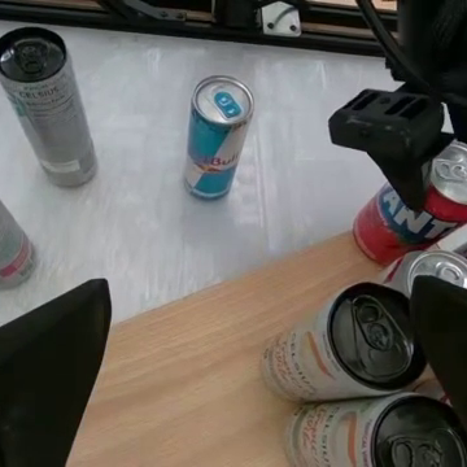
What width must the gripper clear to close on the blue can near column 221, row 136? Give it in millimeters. 49 mm.
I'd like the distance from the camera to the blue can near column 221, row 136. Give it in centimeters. 35.2 cm.
